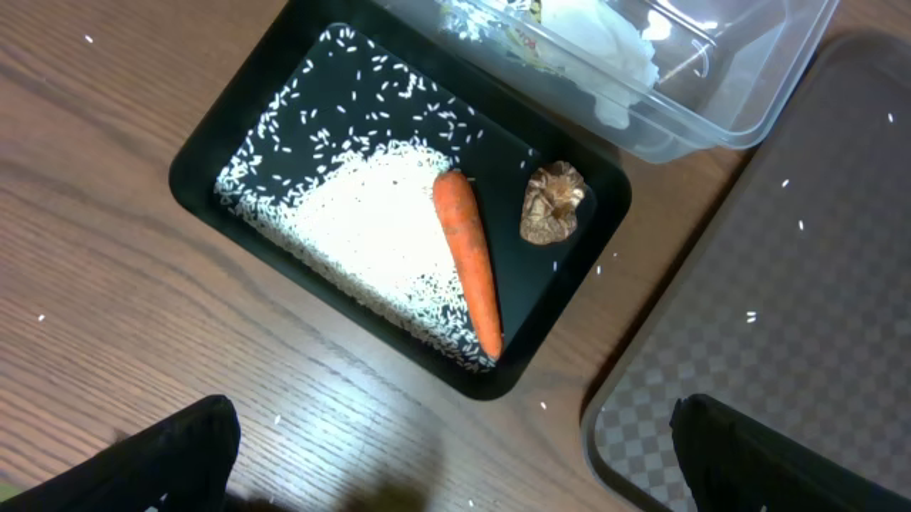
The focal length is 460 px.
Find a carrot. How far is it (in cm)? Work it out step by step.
Position in the image: (453, 196)
Edges: (445, 173), (502, 350)
Apparent size = √((502 - 445)² + (350 - 173)²) = 186 px
True size ≈ 13.2 cm
Distance from the camera = focal length · true size / apparent size = 460 · 13.2 / 186 = 32.6 cm
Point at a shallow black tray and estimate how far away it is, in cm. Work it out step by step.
Position in the image: (535, 290)
Edges: (235, 75), (569, 297)
Apparent size = √((569 - 235)² + (297 - 75)²) = 401 px
True size ≈ 28.1 cm
Distance from the camera = focal length · true size / apparent size = 460 · 28.1 / 401 = 32.2 cm
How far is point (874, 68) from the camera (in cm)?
36.2
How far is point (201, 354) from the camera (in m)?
0.342
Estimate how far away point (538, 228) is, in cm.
32.7
